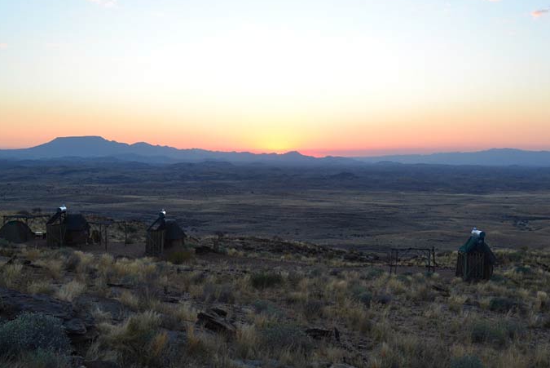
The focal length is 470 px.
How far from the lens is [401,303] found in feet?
46.1

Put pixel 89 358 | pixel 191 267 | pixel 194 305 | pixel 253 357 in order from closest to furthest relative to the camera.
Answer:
pixel 89 358 → pixel 253 357 → pixel 194 305 → pixel 191 267

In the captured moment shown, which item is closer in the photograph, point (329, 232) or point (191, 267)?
point (191, 267)

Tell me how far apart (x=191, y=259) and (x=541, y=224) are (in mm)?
58497

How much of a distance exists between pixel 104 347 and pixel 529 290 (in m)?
16.6

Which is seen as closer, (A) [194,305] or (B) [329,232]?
(A) [194,305]

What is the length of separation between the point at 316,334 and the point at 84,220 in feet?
68.1

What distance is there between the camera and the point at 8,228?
25.5 meters

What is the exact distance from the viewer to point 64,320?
7.20 m

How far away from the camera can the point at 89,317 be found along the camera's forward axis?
303 inches

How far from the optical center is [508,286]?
61.6 feet

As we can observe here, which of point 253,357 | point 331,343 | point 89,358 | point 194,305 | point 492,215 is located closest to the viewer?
point 89,358

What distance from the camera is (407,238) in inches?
1968

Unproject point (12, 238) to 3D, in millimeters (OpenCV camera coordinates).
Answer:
(-14074, 2936, 25319)

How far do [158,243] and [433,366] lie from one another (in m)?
18.0

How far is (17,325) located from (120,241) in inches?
976

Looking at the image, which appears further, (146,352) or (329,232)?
(329,232)

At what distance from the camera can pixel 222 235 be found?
38508mm

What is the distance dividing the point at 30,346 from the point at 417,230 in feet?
182

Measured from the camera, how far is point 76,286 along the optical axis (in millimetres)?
10471

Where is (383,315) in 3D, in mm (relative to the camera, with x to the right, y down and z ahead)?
(2758, 3341, 11887)

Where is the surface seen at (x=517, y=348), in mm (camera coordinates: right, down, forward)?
(4955, 3372, 9530)

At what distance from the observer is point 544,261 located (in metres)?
29.2
